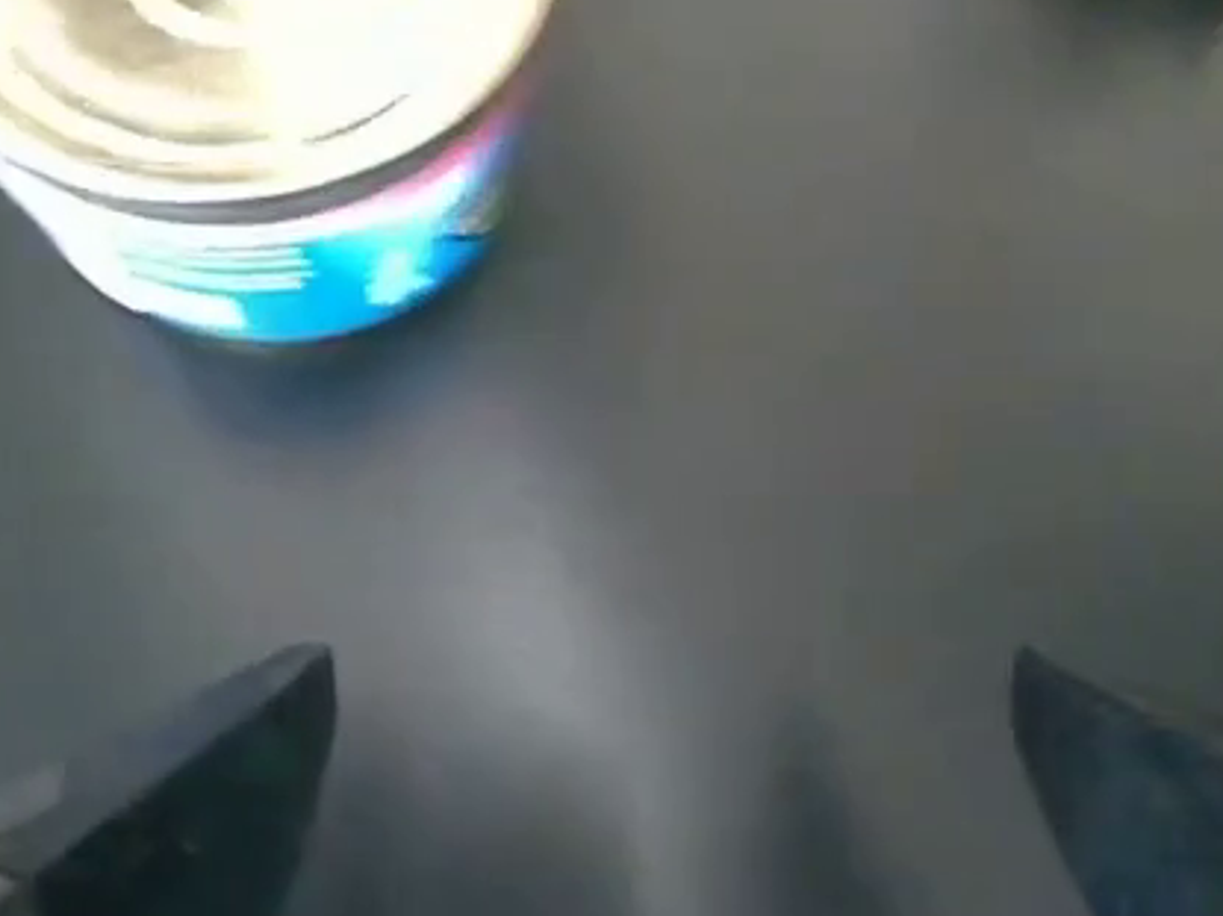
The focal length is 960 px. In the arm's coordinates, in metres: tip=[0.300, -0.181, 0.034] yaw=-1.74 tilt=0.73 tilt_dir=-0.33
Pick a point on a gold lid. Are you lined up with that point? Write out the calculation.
Gold lid: pixel (166, 89)
Going straight down, the gripper lands at: (616, 740)
Error right in the image ~ -0.064 m
Error up in the image ~ 0.070 m
Image right, in the arm's axes = (cos(yaw), sin(yaw)) = (cos(-1.74), sin(-1.74)) = (-0.168, -0.986)
Image up, in the arm's axes = (-sin(yaw), cos(yaw)) = (0.986, -0.168)
Move = error right * image right + error up * image up = -0.064 * (-0.168, -0.986) + 0.070 * (0.986, -0.168) = (0.080, 0.051) m
Goal = tip + move = (0.300, -0.181) + (0.080, 0.051) = (0.380, -0.130) m
Length of the move = sqrt(0.080**2 + 0.051**2) = 0.095 m
Lined up (within 0.02 m)? 0.095 >= 0.02, so no
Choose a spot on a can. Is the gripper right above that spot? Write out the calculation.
Can: pixel (240, 128)
Going straight down, the gripper lands at: (616, 740)
Error right in the image ~ -0.055 m
Error up in the image ~ 0.066 m
Image right, in the arm's axes = (cos(yaw), sin(yaw)) = (cos(-1.74), sin(-1.74)) = (-0.168, -0.986)
Image up, in the arm's axes = (-sin(yaw), cos(yaw)) = (0.986, -0.168)
Move = error right * image right + error up * image up = -0.055 * (-0.168, -0.986) + 0.066 * (0.986, -0.168) = (0.074, 0.043) m
Goal = tip + move = (0.300, -0.181) + (0.074, 0.043) = (0.374, -0.138) m
Length of the move = sqrt(0.074**2 + 0.043**2) = 0.086 m
Lined up (within 0.02 m)? 0.086 >= 0.02, so no
